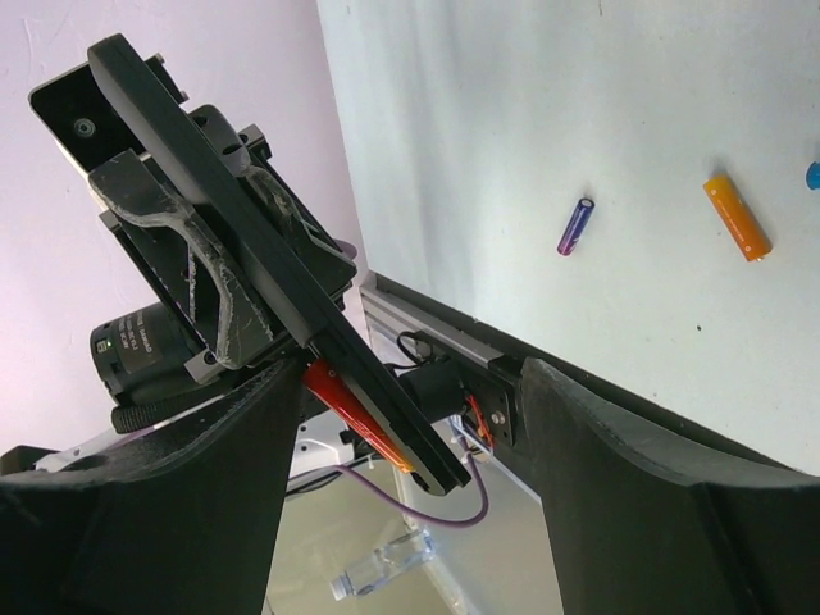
The jaws are nearer to one of the purple-blue battery located at column 584, row 205 and the orange battery located at column 738, row 218, namely the orange battery.
